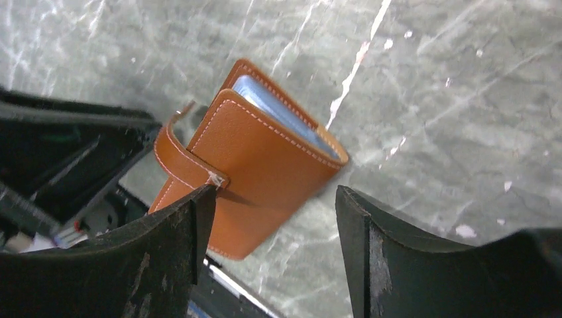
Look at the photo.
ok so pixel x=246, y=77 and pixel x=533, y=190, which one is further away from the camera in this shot pixel x=246, y=77
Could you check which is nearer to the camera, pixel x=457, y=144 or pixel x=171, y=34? pixel x=457, y=144
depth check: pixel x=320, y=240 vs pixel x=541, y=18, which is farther pixel x=320, y=240
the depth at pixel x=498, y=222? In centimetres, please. 13.1 centimeters
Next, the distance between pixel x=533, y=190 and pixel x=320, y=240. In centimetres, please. 10.9 centimeters
